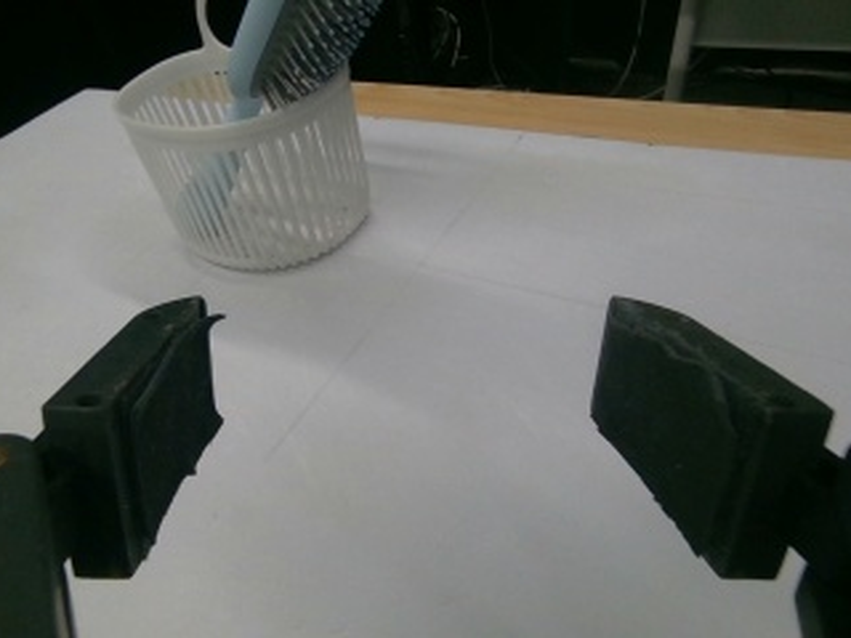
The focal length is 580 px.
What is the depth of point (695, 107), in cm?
41.0
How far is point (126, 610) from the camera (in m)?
0.203
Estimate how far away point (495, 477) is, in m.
0.213
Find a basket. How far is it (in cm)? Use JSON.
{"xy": [259, 179], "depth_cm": 28.4}
